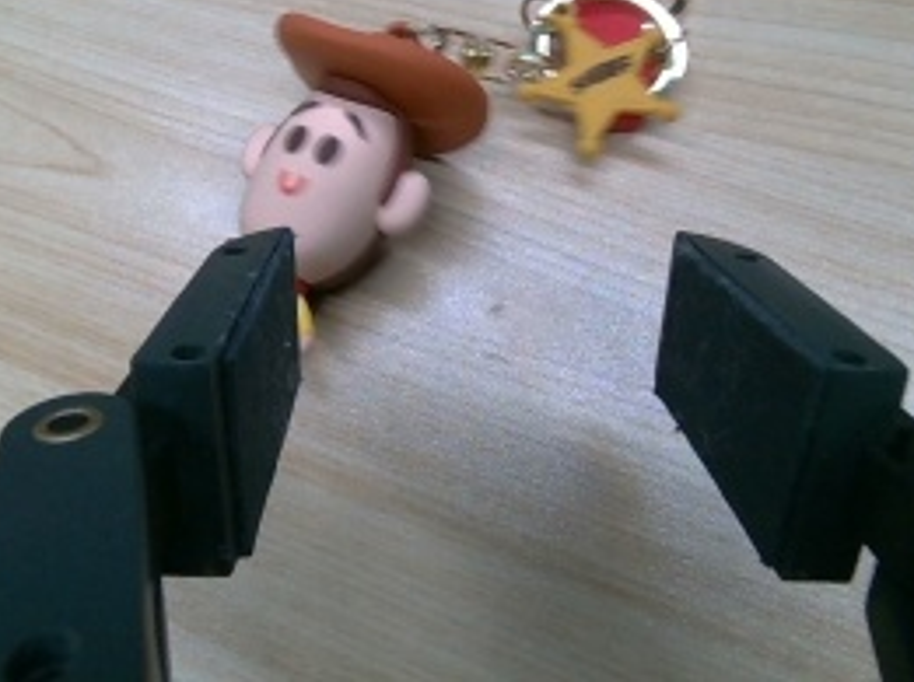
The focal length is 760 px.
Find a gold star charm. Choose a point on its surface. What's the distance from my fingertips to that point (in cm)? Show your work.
Where the fingertips would meet: at (479, 306), depth ≈ 11.2 cm
Gold star charm: at (597, 89), depth ≈ 14.4 cm
Ahead = object depth − fingertip depth = 14.4 − 11.2 = 3.2 cm
Right of the fingertips ≈ 2.5 cm
Down from the fingertips ≈ -3.9 cm
Total distance = √(ahead² + right² + down²) = √(3.2² + 2.5² + (-3.9)²) = 5.6 cm
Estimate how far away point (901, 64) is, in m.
0.157
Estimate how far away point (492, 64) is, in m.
0.162
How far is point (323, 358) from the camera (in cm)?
13.1
